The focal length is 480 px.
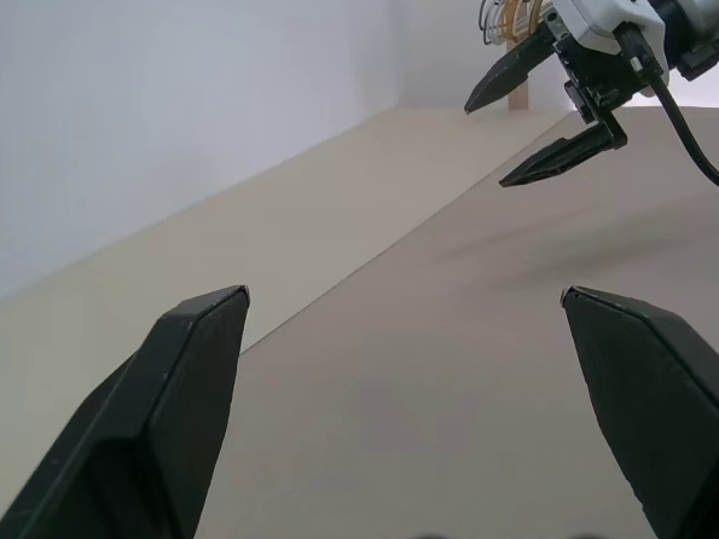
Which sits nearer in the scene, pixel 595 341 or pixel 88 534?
pixel 88 534

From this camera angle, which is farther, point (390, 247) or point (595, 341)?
point (390, 247)

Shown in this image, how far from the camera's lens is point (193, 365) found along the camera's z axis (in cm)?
7.1

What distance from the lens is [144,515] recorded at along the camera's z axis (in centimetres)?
6.5

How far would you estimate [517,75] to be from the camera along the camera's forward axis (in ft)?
1.15

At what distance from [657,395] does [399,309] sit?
337mm

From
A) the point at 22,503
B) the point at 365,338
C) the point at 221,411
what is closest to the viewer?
the point at 22,503

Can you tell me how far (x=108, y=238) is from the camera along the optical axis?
2.216ft

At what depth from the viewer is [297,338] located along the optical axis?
40.3cm

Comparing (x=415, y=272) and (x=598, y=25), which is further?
(x=415, y=272)

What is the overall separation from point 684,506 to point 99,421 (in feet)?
0.27

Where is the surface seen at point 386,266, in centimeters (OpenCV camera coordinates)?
(2.6, -0.3, 47.7)

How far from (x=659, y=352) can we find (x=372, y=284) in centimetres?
38.2

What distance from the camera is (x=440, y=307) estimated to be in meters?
0.40

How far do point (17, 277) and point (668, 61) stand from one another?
722mm

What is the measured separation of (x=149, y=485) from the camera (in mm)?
63

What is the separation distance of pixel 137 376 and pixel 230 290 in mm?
32

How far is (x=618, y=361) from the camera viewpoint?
0.08 metres

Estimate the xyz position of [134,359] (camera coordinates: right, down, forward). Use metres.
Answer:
(-0.033, 0.013, 0.069)

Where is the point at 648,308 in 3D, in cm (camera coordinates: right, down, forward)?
(4.9, 0.7, 8.0)

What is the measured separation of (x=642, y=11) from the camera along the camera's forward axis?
0.877 ft

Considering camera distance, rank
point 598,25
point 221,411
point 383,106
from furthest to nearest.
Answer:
point 383,106 > point 598,25 > point 221,411

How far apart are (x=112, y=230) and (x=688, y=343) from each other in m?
0.73
